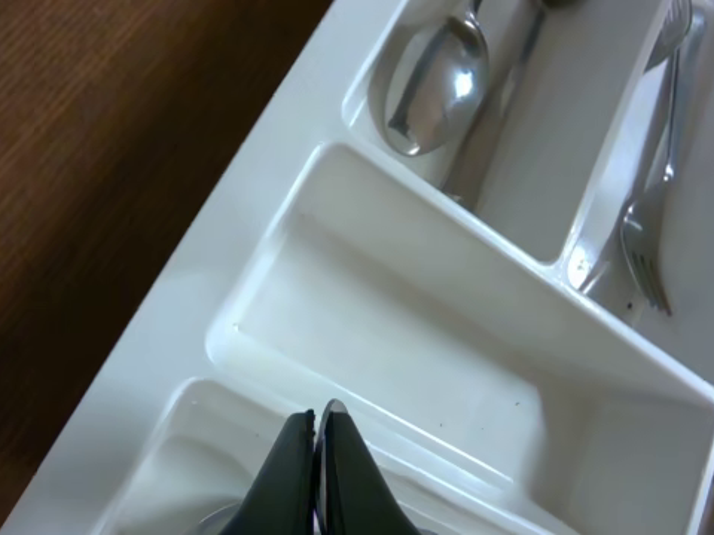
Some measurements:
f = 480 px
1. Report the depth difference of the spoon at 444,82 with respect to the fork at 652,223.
-4.2 centimeters
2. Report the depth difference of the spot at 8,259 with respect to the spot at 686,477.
-4.6 centimeters
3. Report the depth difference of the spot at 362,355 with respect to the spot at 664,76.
-8.0 centimeters
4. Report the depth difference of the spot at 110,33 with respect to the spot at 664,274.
-7.7 centimeters
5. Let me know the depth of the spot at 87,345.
16.4 centimeters
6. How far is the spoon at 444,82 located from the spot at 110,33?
14.0 centimeters
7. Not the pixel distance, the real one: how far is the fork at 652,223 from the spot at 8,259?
29.5 centimeters
